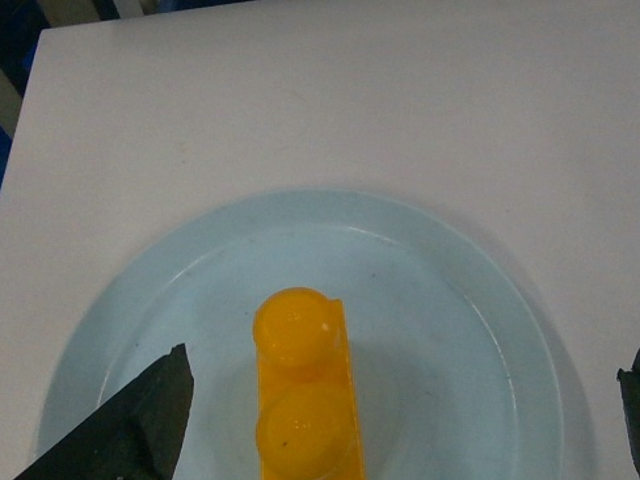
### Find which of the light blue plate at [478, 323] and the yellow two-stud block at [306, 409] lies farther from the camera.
light blue plate

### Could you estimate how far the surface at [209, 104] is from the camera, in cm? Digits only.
31.2

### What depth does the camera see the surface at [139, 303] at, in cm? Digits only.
22.6

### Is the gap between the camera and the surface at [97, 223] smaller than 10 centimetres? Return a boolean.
false

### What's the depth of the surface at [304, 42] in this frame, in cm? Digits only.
34.0

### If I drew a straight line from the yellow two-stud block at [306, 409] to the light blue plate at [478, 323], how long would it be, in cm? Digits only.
9.5

